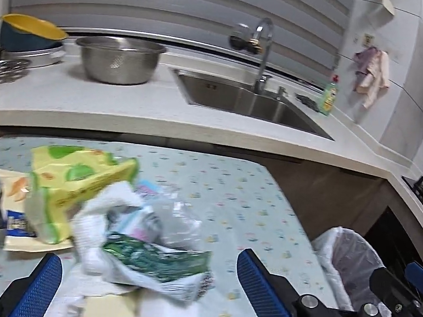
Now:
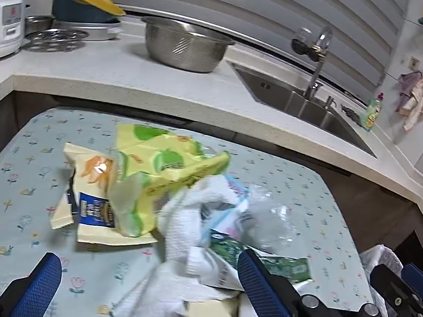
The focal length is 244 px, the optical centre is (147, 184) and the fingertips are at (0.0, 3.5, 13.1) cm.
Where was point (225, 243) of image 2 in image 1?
[122, 242]
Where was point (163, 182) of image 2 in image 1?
[63, 193]
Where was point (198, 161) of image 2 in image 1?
[104, 171]
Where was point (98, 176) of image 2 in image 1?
[24, 194]
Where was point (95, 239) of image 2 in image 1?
[19, 247]
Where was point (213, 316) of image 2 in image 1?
[110, 309]
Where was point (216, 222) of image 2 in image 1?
[124, 225]
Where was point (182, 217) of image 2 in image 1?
[86, 222]
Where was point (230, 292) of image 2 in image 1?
[129, 287]
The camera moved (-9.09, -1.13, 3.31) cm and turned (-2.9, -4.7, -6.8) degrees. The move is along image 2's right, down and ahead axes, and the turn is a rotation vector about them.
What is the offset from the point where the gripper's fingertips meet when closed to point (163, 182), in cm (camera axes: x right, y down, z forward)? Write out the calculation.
In image 1: (63, 193)
Lens distortion: small
Corrected for the turn = (63, 193) rotated by (2.9, 4.7, 6.8) degrees = (85, 172)
Parallax in x = 85 - 163 = -78 px
Pixels from centre = 85 - 147 = -62 px
Depth = (focal length * move right - pixels from centre * move ahead) / parallax = (244 * (-9.09) - (-62) * 3.31) / (-78) = (-2217.96 - (-205.22)) / (-78) = -2012.74 / (-78) = 25.8 cm
Right of the camera = (x - centre x) * depth / focal length = (163 - 147) * 25.8 / 244 = 1.7 cm
Down from the camera = (y - centre y) * depth / focal length = (182 - 184) * 25.8 / 244 = -0.2 cm
From the fingertips = (right, down, depth) - fingertips = (1.7, -0.2, 25.8) - (0.0, 3.5, 13.1) = (1.7, -3.7, 12.7) cm
Between the fingers? no
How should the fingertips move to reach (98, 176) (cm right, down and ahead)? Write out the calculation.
In image 1: (24, 194)
Lens distortion: too large to triangulate
Depth ≈ 30.5 cm
Right of the camera = (x - centre x) * depth / focal length = (98 - 147) * 30.5 / 244 = -6.1 cm
Down from the camera = (y - centre y) * depth / focal length = (176 - 184) * 30.5 / 244 = -1.0 cm
From the fingertips = (right, down, depth) - fingertips = (-6.1, -1.0, 30.5) - (0.0, 3.5, 13.1) = (-6.1, -4.5, 17.4) cm
Between the fingers? no
